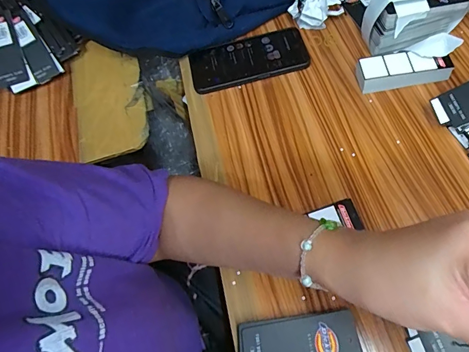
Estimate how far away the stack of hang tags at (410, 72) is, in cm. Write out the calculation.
Edges: (356, 78), (452, 62)
Actual size across the line of sight: about 13.4 cm
Size in the image = sqrt((452 - 356)^2 + (78 - 62)^2) = 97 px
Focal length: about 370 px
Distance = focal length * actual size / size in the image = 370 * 13.4 / 97 = 51.1 cm
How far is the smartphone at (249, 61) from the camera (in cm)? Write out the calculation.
Edges: (191, 75), (305, 46)
Actual size across the line of sight: about 17.3 cm
Size in the image = sqrt((305 - 191)^2 + (75 - 46)^2) = 118 px
Distance = focal length * actual size / size in the image = 370 * 17.3 / 118 = 54.2 cm
